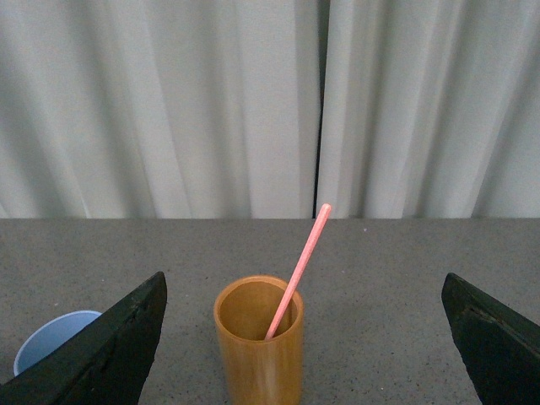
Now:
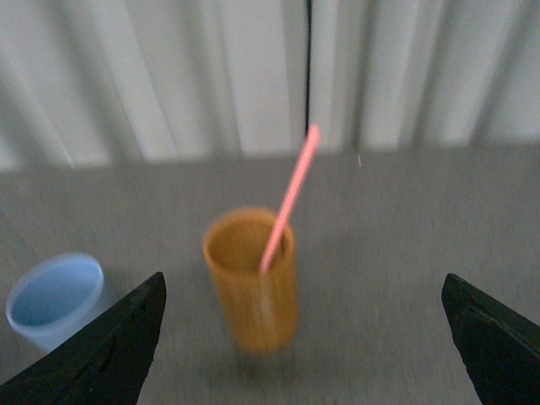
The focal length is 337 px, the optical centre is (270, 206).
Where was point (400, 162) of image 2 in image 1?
[404, 234]
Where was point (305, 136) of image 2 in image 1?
[313, 203]
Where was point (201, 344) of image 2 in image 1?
out of view
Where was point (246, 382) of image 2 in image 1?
out of view
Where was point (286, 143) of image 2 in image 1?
[295, 211]
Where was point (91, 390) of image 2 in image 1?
on the gripper
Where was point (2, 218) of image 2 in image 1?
[16, 267]
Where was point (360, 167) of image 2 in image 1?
[366, 237]
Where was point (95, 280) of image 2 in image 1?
hidden
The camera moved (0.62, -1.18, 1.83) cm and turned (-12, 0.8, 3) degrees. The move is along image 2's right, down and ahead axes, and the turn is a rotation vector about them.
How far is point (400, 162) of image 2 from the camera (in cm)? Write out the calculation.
Same point in image 1: (404, 234)
Lens distortion: small
Without the rotation = (404, 234) rotated by (12, -0.8, -3) degrees = (399, 156)
Disparity in y = 156 − 162 = -6 px, too small to triangulate
Depth ≈ 52.8 cm
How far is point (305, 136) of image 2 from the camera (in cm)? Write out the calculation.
Same point in image 1: (313, 203)
Lens distortion: small
Without the rotation = (313, 203) rotated by (12, -0.8, -3) degrees = (307, 129)
Disparity in y = 129 − 136 = -7 px, too small to triangulate
Depth ≈ 59.1 cm
